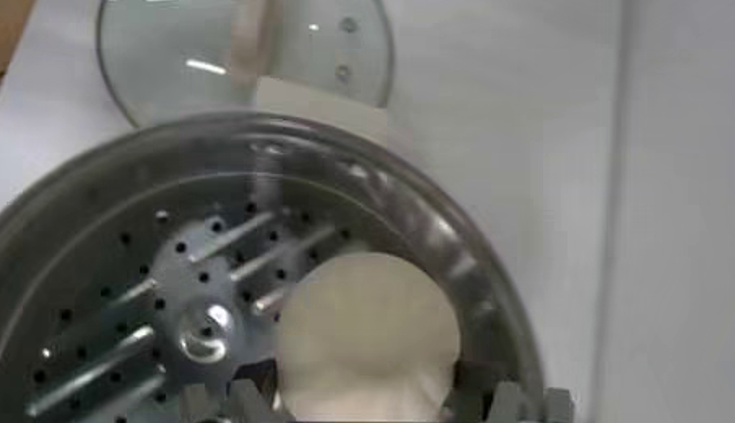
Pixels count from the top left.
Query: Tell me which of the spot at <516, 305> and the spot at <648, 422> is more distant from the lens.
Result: the spot at <648, 422>
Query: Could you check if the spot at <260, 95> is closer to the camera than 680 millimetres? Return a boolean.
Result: true
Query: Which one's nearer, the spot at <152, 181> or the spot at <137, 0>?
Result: the spot at <152, 181>
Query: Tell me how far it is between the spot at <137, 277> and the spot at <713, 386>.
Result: 410 millimetres
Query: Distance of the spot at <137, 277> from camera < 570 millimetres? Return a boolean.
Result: true
